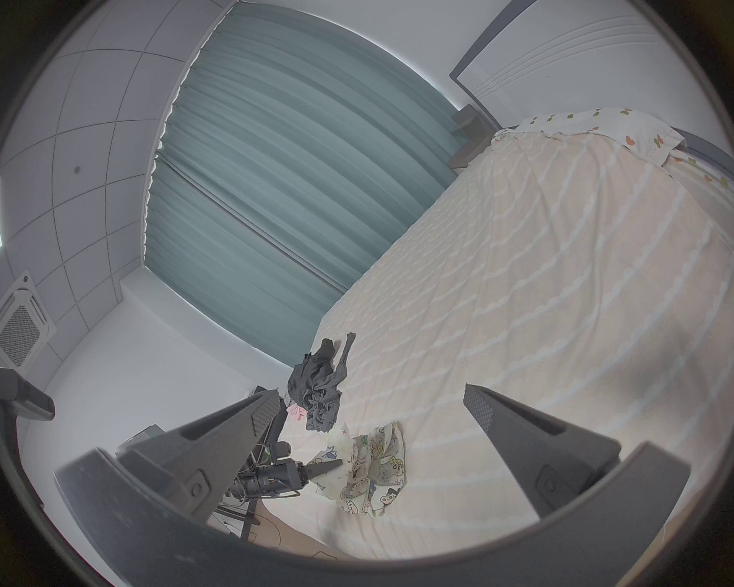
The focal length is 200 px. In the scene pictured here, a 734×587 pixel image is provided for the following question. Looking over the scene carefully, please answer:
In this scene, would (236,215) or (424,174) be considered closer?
(424,174)

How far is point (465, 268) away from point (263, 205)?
1643 mm

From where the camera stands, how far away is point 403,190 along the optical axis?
4.541 ft

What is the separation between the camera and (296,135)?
1.18 meters

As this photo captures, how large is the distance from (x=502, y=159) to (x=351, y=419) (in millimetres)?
989

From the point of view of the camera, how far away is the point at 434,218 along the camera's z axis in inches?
38.14

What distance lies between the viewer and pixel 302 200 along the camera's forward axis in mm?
1461

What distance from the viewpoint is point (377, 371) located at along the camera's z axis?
2.035ft

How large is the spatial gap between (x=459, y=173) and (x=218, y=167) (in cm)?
199.0

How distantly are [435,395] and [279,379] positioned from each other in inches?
102.64

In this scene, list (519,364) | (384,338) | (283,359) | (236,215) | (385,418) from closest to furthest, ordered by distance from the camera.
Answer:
(519,364) → (385,418) → (384,338) → (236,215) → (283,359)

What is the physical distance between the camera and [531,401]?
0.733ft

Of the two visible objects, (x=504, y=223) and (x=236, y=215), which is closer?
(x=504, y=223)

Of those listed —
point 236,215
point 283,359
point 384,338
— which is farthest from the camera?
point 283,359

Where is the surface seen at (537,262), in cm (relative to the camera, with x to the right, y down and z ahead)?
(35.9, -6.6, 33.4)

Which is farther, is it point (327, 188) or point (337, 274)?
point (337, 274)

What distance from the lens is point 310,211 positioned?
150.9 cm

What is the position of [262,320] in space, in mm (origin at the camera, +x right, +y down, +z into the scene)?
(-1241, 319, 2192)

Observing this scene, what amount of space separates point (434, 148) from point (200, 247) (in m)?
2.37

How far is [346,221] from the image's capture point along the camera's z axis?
60.78 inches

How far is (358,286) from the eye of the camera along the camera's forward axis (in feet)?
4.70

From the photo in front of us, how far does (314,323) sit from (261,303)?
63.6 cm

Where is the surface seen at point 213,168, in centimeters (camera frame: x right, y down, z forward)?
(-133.7, -109.5, 127.7)
